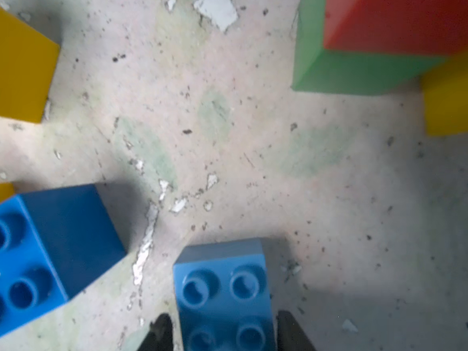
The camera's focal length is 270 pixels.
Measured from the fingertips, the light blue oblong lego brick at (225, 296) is 1.6 cm away.
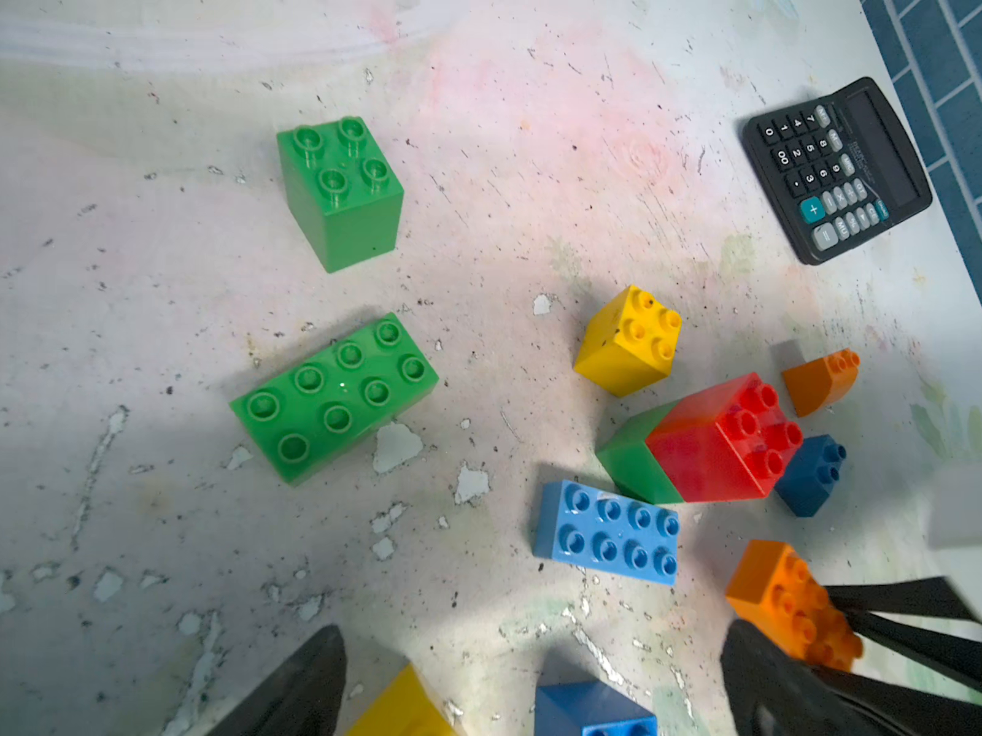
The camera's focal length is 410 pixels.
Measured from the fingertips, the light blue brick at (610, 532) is 9.0 cm away.
